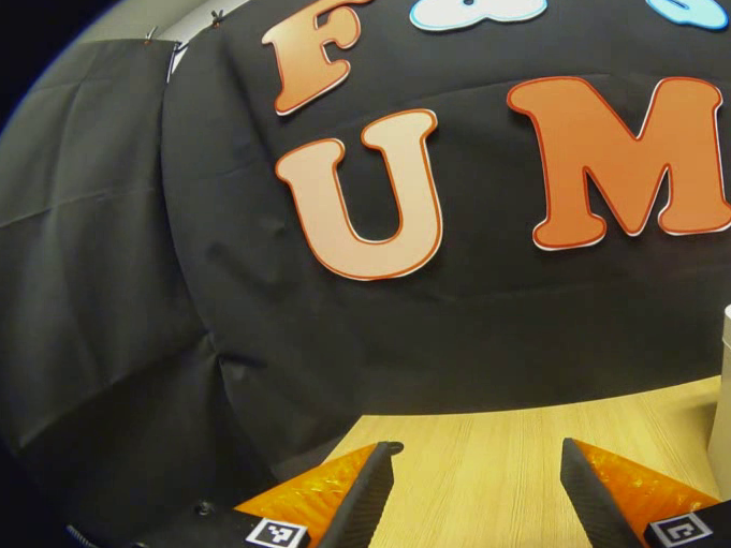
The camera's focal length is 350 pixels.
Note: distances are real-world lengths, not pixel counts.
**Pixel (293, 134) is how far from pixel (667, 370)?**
Roughly 33.9 centimeters.

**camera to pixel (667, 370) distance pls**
Depth: 17.6 centimeters.

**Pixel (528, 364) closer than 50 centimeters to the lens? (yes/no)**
Yes

